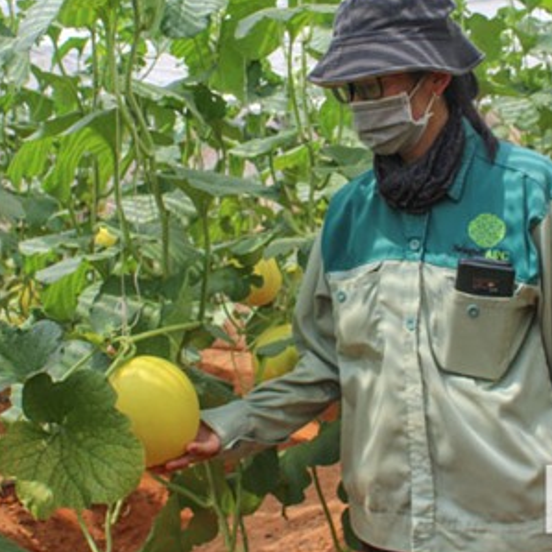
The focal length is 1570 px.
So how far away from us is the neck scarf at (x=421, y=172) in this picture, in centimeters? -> Approximately 246.9 centimeters.
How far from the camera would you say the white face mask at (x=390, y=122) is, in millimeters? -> It's 2477 millimeters away.
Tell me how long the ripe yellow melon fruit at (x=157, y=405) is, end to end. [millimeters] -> About 160 millimeters.
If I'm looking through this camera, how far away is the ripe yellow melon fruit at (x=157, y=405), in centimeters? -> Somewhere near 233.7 centimeters.
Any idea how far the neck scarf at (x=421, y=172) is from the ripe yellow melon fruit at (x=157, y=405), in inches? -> Estimated: 21.7 inches.
